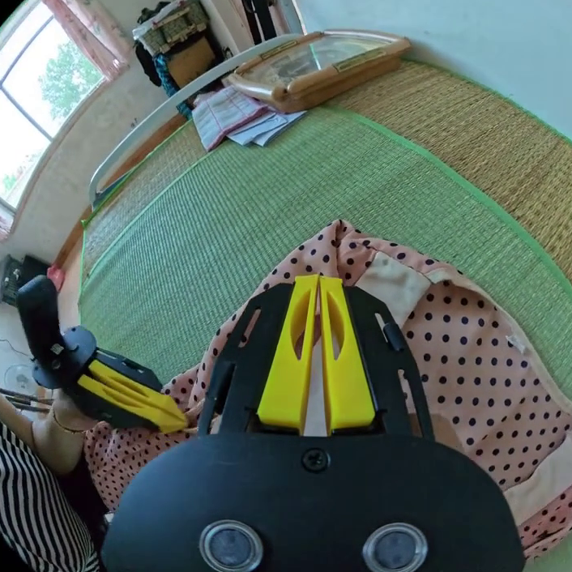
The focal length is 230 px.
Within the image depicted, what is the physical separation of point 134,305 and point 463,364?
0.675 metres

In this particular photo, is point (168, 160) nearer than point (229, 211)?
No

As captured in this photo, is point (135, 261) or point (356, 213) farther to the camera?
point (135, 261)

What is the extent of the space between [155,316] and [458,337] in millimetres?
560

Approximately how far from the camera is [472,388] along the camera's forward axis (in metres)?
0.199

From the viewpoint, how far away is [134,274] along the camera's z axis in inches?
22.13

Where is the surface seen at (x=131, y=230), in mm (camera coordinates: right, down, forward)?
(-517, -180, 660)

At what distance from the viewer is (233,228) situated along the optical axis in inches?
18.03

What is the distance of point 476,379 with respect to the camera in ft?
0.658

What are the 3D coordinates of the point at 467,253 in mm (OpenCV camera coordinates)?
(257, -48, 258)

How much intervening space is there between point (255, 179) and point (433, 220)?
15.01 inches

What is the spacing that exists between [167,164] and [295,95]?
21.15 inches

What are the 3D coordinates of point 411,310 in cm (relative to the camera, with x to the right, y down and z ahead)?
(15.8, 3.2, 26.1)

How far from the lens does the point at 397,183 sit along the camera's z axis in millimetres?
340

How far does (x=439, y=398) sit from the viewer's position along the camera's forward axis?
0.216 m

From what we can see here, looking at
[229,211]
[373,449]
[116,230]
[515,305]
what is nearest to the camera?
[373,449]

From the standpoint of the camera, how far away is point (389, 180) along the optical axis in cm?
34.9

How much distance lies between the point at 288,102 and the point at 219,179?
0.903 feet

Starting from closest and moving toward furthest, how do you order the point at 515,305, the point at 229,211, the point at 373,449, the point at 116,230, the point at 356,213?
the point at 373,449
the point at 515,305
the point at 356,213
the point at 229,211
the point at 116,230

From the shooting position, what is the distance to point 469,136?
12.13 inches

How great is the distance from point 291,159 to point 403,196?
0.871ft

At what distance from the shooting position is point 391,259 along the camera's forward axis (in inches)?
10.44
